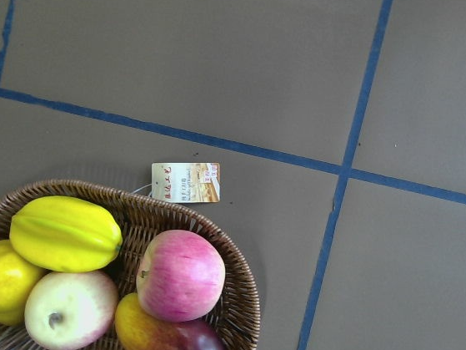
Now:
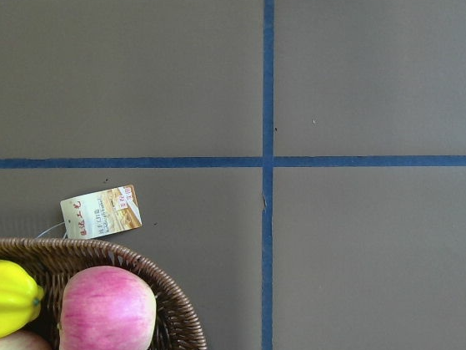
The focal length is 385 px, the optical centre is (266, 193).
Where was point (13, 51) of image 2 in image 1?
[137, 16]
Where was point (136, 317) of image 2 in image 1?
[211, 283]
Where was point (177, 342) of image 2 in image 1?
[228, 310]
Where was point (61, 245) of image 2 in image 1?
[153, 204]
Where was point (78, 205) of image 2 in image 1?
[168, 171]
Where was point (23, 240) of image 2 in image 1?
[120, 192]
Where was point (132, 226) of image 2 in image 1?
[210, 200]
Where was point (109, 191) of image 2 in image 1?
[198, 164]
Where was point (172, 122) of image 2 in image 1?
[267, 115]
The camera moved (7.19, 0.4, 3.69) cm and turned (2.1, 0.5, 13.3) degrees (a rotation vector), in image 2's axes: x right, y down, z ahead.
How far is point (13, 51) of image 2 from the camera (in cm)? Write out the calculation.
Same point in image 1: (137, 16)
Lens distortion: small
Without the rotation = (137, 16) rotated by (-2.1, -0.5, -13.3) degrees = (100, 66)
Shift in x = 100 - 13 = 87 px
Pixels from centre = 100 - 266 = -166 px
Depth = (focal length × move right - pixels from centre × move ahead) / shift = (385 × 7.19 - (-166) × 3.69) / 87 = (2768.15 - (-612.54)) / 87 = 3380.69 / 87 = 38.9 cm
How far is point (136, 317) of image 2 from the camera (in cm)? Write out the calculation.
Same point in image 1: (211, 283)
Lens distortion: small
Without the rotation = (211, 283) rotated by (-2.1, -0.5, -13.3) degrees = (231, 309)
Shift in x = 231 - 136 = 95 px
Pixels from centre = 231 - 266 = -35 px
Depth = (focal length × move right - pixels from centre × move ahead) / shift = (385 × 7.19 - (-35) × 3.69) / 95 = (2768.15 - (-129.15)) / 95 = 2897.3 / 95 = 30.5 cm
